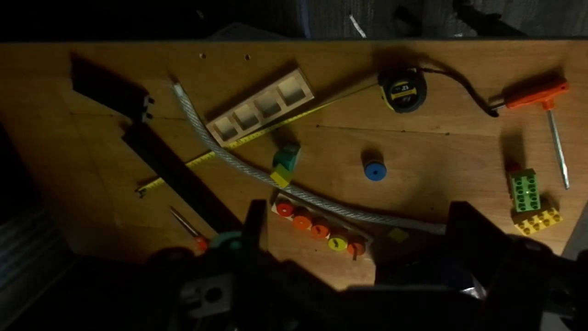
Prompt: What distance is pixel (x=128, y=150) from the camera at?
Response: ~30.2 inches

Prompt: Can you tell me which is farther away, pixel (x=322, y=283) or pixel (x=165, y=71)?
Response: Pixel (x=165, y=71)

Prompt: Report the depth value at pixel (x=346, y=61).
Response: ~21.0 inches

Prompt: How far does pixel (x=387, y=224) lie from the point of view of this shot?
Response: ~26.1 inches

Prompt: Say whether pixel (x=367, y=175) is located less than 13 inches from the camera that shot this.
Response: No

